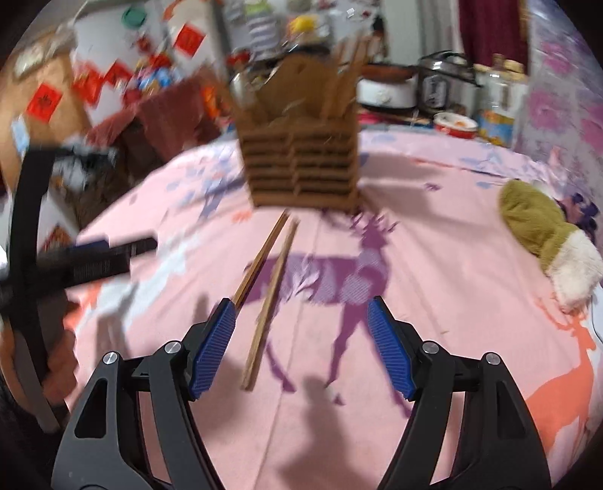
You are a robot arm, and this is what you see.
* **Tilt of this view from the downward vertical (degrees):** 48 deg
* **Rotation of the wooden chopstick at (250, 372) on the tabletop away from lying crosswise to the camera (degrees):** 76 deg
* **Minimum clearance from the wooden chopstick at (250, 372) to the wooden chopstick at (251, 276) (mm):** 15 mm
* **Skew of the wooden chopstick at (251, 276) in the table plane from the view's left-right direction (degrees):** 74 deg
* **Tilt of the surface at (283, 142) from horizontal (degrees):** 87 deg
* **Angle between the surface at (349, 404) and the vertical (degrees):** 90 deg
